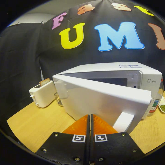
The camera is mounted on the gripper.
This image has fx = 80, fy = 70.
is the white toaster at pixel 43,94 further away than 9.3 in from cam Yes
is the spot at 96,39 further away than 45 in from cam No
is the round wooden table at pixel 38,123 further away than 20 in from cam No
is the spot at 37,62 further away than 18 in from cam Yes
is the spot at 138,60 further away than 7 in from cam Yes
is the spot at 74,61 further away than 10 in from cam Yes
